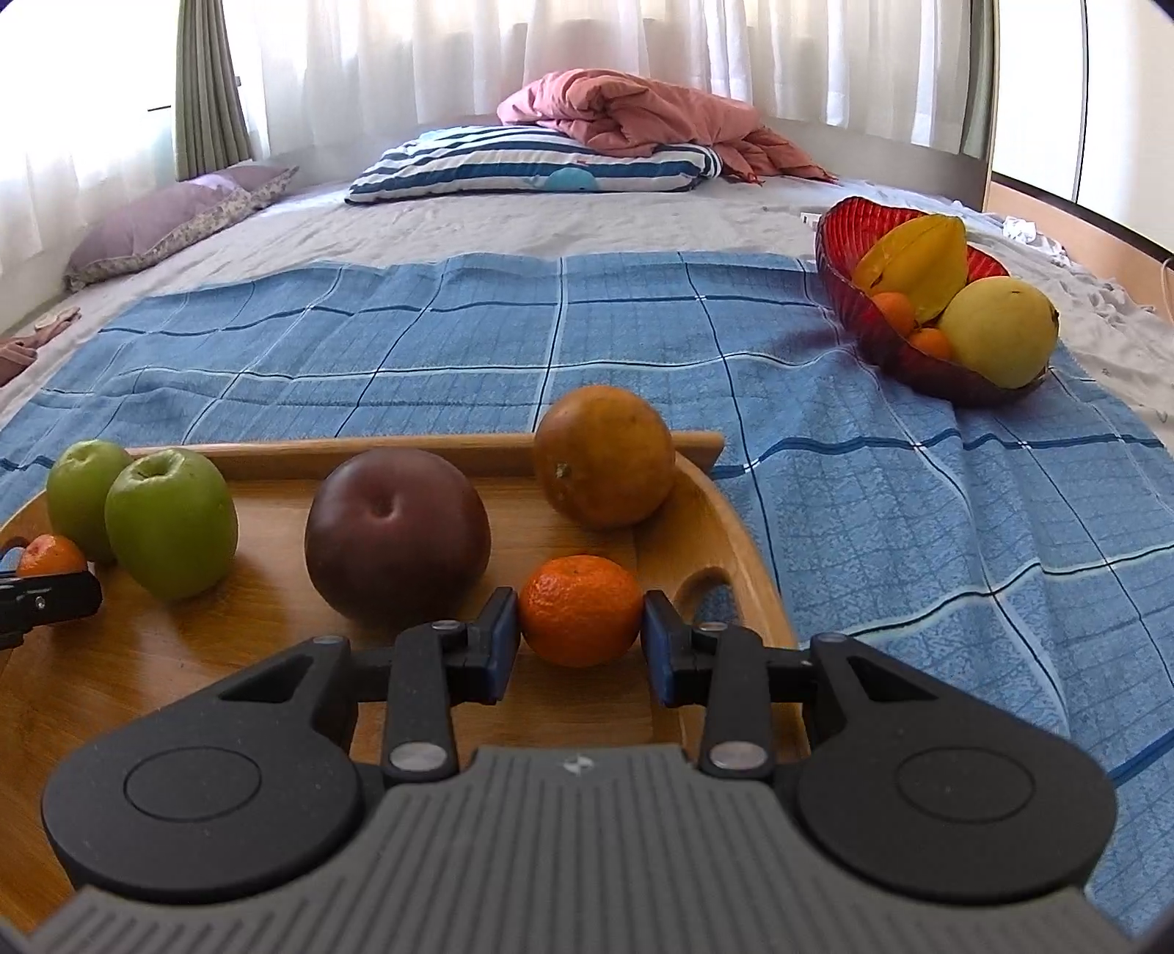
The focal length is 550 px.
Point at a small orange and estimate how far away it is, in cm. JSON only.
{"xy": [580, 607], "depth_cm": 12.7}
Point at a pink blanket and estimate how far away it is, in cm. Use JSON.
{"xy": [621, 114], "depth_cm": 82.5}
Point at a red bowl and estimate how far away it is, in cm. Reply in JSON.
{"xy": [853, 223], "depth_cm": 37.8}
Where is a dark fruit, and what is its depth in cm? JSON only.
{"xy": [397, 528], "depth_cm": 15.7}
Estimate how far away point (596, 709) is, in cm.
15.2
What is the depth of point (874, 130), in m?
1.185
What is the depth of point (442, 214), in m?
0.758
